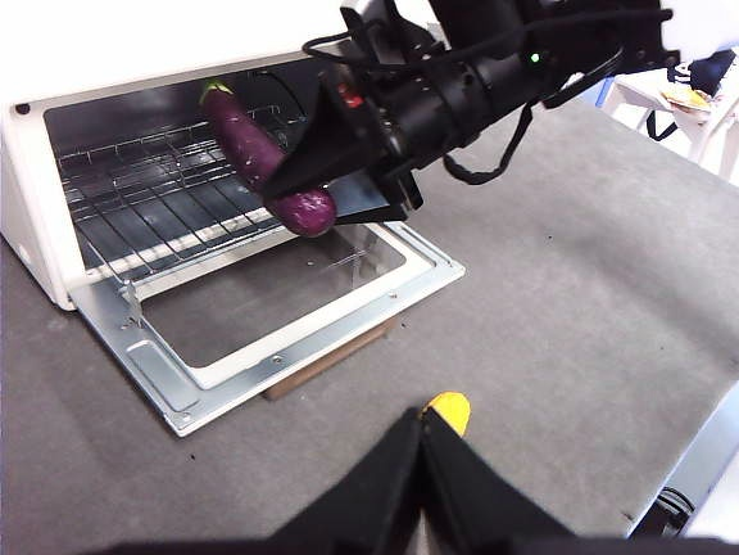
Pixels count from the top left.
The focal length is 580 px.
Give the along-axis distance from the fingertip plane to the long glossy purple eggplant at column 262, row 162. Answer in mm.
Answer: 324 mm.
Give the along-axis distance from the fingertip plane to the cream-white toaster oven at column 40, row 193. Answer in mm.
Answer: 278 mm.
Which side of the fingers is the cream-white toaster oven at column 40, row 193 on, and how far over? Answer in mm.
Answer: Left by 248 mm.
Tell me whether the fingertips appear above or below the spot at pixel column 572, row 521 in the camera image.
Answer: Above.
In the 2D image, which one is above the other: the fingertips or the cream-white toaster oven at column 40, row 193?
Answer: The cream-white toaster oven at column 40, row 193.
